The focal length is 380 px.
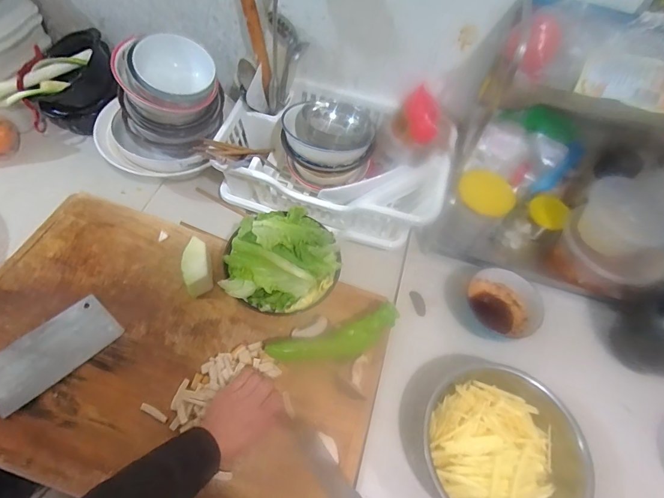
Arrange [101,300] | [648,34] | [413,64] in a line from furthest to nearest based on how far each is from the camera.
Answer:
[413,64]
[101,300]
[648,34]

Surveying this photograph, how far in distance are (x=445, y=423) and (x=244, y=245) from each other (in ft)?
1.366

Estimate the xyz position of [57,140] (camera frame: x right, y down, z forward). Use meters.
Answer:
(-0.642, -0.255, 0.883)

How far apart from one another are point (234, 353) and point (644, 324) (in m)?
0.723

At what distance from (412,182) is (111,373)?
0.601m

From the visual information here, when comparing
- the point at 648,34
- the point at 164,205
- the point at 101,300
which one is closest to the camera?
the point at 648,34

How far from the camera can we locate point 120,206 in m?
0.768

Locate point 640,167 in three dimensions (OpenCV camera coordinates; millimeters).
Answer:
(561, -148, 711)

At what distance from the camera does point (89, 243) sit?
72.6 cm

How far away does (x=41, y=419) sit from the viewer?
569 millimetres

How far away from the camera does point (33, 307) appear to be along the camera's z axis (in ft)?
2.142

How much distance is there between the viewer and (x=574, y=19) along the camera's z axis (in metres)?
0.580

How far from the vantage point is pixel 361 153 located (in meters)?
0.745

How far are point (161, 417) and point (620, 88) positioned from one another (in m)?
0.819

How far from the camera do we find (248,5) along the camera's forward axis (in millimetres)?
692

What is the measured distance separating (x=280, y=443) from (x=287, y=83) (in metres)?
0.685

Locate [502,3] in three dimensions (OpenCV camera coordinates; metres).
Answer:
(0.280, -0.403, 0.637)

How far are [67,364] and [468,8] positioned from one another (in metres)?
0.895

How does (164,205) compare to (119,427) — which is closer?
(119,427)

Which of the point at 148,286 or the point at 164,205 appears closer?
the point at 148,286

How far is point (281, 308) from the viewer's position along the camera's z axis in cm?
60.5

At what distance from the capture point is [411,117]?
724 millimetres

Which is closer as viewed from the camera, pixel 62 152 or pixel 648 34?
pixel 648 34
